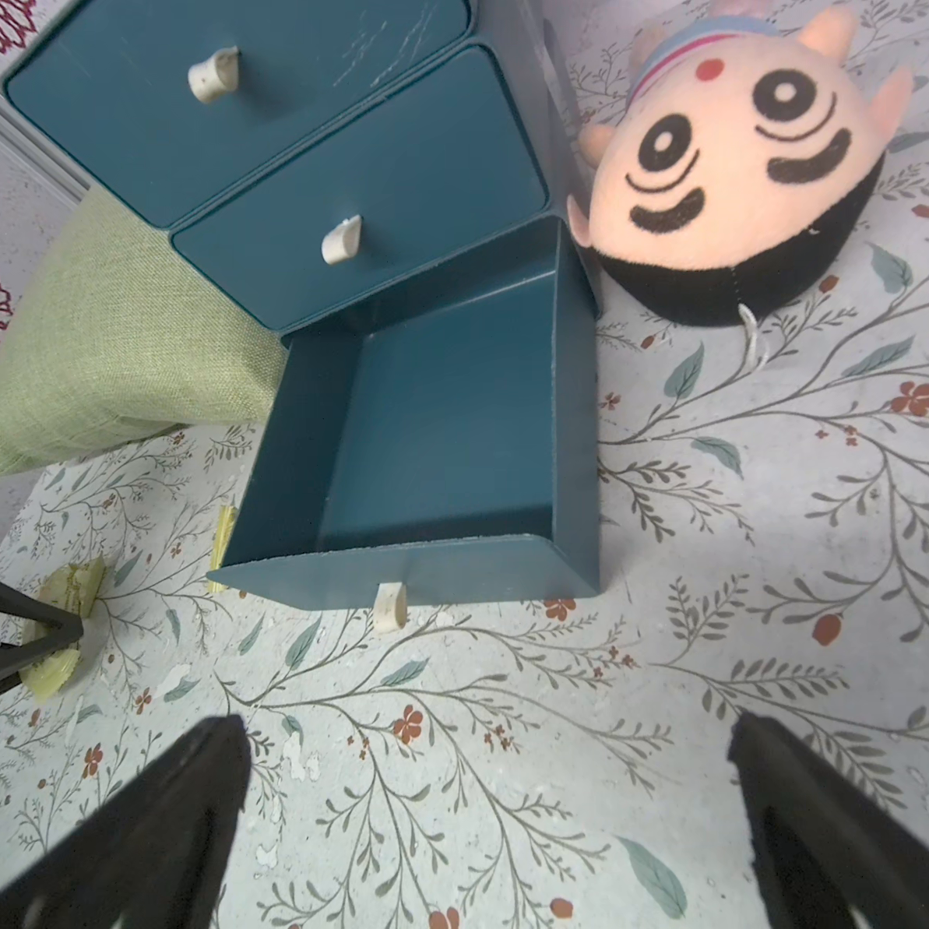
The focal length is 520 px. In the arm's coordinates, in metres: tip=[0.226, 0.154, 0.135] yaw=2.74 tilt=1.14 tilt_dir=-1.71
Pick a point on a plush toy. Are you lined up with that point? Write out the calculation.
Plush toy: pixel (740, 158)
Going straight down, the gripper lands at: (666, 798)
Offset right in the image ≈ 0.083 m
Offset up in the image ≈ 0.187 m
Image right, in the arm's axes = (cos(yaw), sin(yaw)) = (cos(2.74), sin(2.74)) = (-0.920, 0.391)
Image up, in the arm's axes = (-sin(yaw), cos(yaw)) = (-0.391, -0.920)
Move = offset right × image right + offset up × image up = 0.083 × (-0.920, 0.391) + 0.187 × (-0.391, -0.920) = (-0.149, -0.140) m
New position = tip + move = (0.226, 0.154) + (-0.149, -0.140) = (0.077, 0.014) m
Length of the move = √((-0.149)² + (-0.140)²) = 0.204 m
Lined up (within 0.02 m)? 0.204 ≥ 0.02, so no
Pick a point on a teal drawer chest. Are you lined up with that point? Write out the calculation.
Teal drawer chest: pixel (336, 138)
Going straight down, the gripper lands at: (666, 798)
Offset right in the image ≈ -0.060 m
Offset up in the image ≈ 0.216 m
Image right, in the arm's axes = (cos(yaw), sin(yaw)) = (cos(2.74), sin(2.74)) = (-0.920, 0.391)
Image up, in the arm's axes = (-sin(yaw), cos(yaw)) = (-0.391, -0.920)
Move = offset right × image right + offset up × image up = -0.060 × (-0.920, 0.391) + 0.216 × (-0.391, -0.920) = (-0.029, -0.222) m
New position = tip + move = (0.226, 0.154) + (-0.029, -0.222) = (0.197, -0.068) m
Length of the move = √((-0.029)² + (-0.222)²) = 0.224 m
Lined up (within 0.02 m)? 0.224 ≥ 0.02, so no
